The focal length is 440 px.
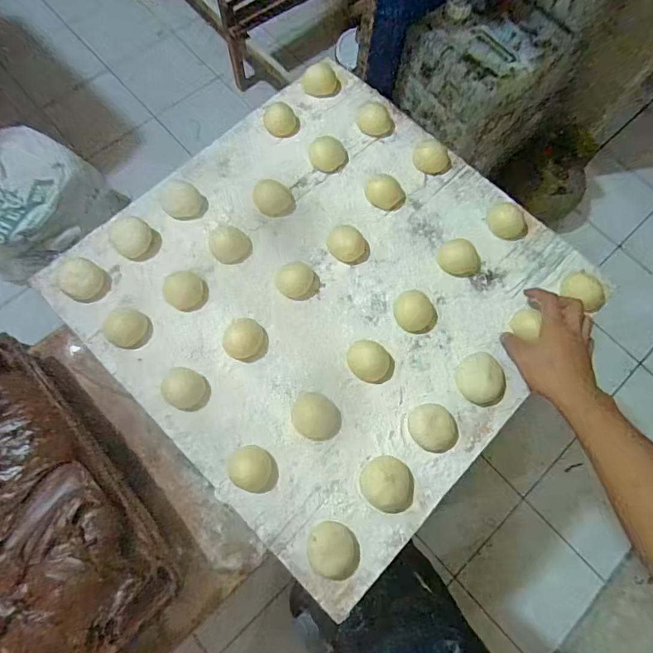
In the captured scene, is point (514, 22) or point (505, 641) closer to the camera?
point (514, 22)

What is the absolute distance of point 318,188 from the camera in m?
0.66

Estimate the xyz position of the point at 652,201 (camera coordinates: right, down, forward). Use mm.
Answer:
(1337, -513, 1808)

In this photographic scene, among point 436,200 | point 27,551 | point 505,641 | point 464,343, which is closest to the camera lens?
point 27,551

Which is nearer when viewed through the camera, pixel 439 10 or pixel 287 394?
pixel 287 394

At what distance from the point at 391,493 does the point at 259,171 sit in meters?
0.49

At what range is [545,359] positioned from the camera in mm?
493

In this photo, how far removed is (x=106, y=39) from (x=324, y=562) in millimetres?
2436

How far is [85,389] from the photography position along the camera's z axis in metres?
0.57

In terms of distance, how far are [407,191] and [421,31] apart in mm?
688

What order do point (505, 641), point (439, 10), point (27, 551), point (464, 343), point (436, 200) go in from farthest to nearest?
point (505, 641), point (439, 10), point (436, 200), point (464, 343), point (27, 551)

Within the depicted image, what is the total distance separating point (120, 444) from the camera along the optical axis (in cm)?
54.2

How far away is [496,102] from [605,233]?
1.01 meters

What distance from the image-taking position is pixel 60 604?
0.46 meters

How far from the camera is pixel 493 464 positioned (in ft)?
4.42

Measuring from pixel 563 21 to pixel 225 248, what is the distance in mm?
1059

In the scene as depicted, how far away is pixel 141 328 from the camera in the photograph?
0.58 meters

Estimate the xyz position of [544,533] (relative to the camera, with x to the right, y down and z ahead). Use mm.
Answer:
(622, 591, 1257)

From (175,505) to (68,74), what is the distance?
2159 millimetres

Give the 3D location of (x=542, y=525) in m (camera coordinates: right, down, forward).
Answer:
(0.620, 0.570, 1.264)

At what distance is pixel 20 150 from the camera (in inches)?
51.44

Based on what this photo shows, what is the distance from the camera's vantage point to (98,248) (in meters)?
0.61

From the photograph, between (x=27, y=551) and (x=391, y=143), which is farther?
(x=391, y=143)
